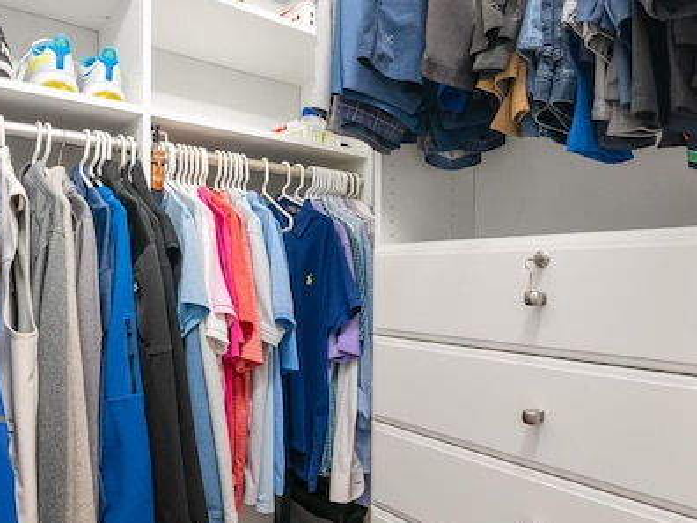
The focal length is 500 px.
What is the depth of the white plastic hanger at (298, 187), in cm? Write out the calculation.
Edge pixels: (301, 163), (294, 203)
Physical size ≈ 11.7 cm
Size in the image = √((301 − 294)² + (203 − 163)²) = 41 px
Distance = focal length × physical size ÷ size in the image = 500 × 11.7 ÷ 41 = 142.7 cm
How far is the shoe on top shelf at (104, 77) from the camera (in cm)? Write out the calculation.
Edge pixels: (105, 46), (105, 99)
Physical size ≈ 12.5 cm
Size in the image = 99 − 46 = 53 px
Distance = focal length × physical size ÷ size in the image = 500 × 12.5 ÷ 53 = 117.9 cm
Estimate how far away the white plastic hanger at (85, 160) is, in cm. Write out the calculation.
Edge pixels: (88, 129), (85, 183)
Physical size ≈ 12.3 cm
Size in the image = √((88 − 85)² + (183 − 129)²) = 54 px
Distance = focal length × physical size ÷ size in the image = 500 × 12.3 ÷ 54 = 113.9 cm
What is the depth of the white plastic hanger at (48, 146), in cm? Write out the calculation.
Edge pixels: (49, 122), (45, 164)
Physical size ≈ 9.2 cm
Size in the image = √((49 − 45)² + (164 − 122)²) = 42 px
Distance = focal length × physical size ÷ size in the image = 500 × 9.2 ÷ 42 = 109.5 cm
